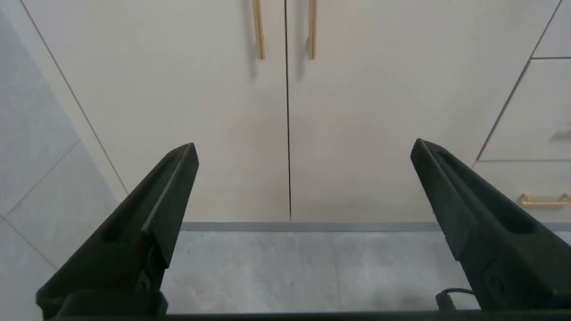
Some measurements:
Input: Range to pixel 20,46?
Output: 17.5in
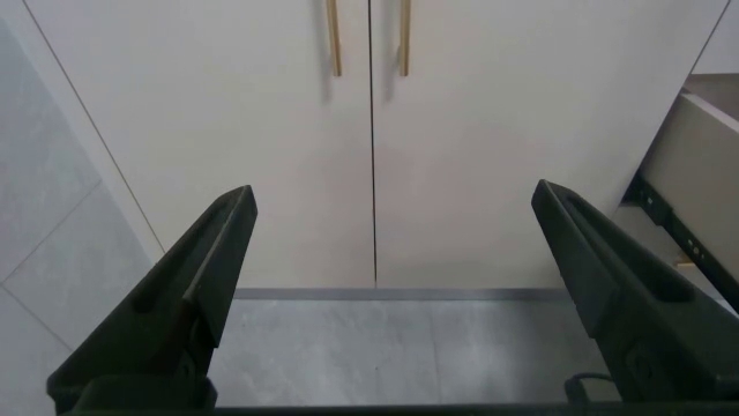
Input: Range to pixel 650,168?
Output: 22.1in
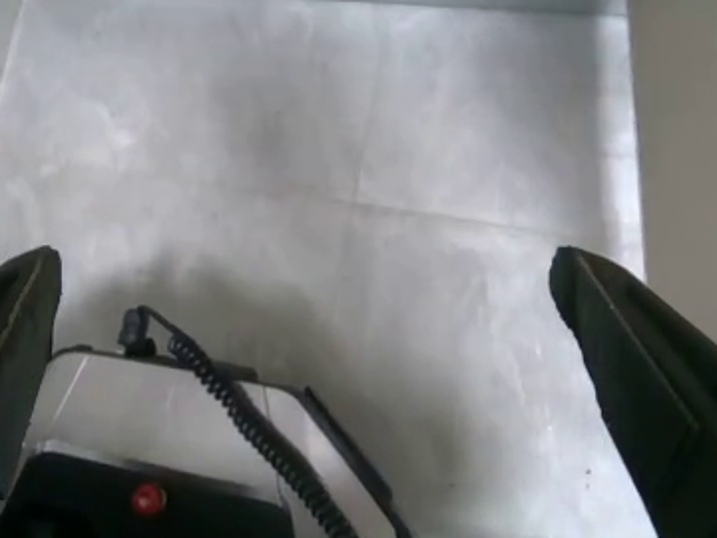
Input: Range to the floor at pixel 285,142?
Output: 32.8in
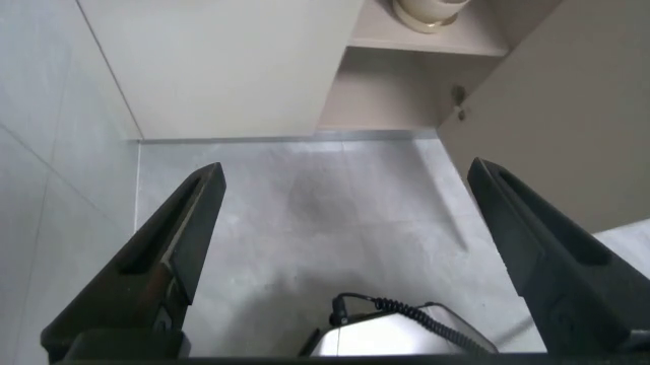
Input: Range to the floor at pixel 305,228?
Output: 33.4in
